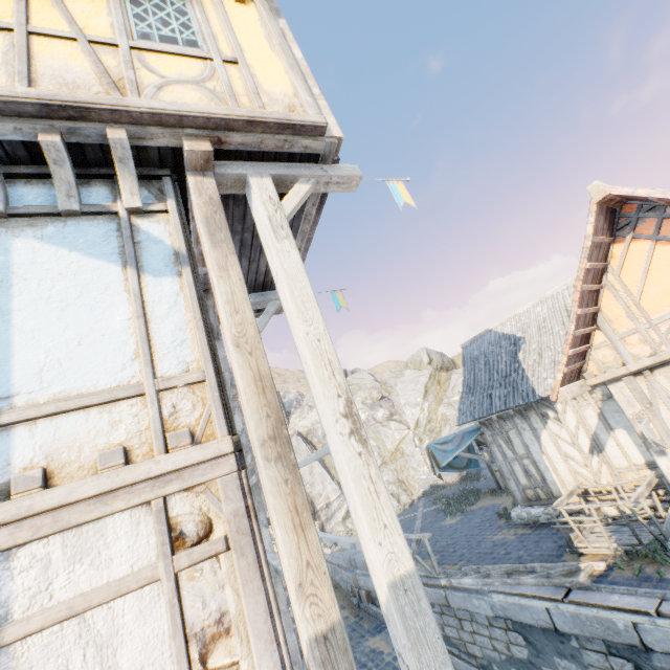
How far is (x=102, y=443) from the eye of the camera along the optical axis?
91.0 inches

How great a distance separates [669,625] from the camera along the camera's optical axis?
4.80 m

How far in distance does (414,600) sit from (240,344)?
2204 mm

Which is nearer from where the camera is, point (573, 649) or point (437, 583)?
point (573, 649)

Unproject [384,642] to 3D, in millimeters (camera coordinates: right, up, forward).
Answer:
(1453, -8978, 9789)

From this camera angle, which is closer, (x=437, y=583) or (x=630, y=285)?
(x=630, y=285)

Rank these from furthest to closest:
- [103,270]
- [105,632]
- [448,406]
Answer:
1. [448,406]
2. [103,270]
3. [105,632]

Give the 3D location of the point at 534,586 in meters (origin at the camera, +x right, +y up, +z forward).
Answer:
(4.03, -5.09, 6.77)

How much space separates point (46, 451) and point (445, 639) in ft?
34.9

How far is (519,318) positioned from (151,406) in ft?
41.9

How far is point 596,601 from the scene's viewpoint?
5.68m

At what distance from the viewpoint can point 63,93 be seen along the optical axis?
276cm

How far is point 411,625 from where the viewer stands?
2.21 metres

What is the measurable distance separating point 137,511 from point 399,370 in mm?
40981

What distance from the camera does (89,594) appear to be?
6.37ft

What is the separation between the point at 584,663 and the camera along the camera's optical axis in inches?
232

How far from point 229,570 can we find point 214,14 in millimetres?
5829

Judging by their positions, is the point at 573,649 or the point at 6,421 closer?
the point at 6,421

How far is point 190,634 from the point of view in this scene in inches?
79.3

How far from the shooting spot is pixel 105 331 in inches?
104

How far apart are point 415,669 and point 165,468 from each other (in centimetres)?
206

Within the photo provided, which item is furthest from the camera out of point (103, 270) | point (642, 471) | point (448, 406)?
point (448, 406)

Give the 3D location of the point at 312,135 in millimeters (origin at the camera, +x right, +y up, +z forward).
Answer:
(-252, 2234, 3752)
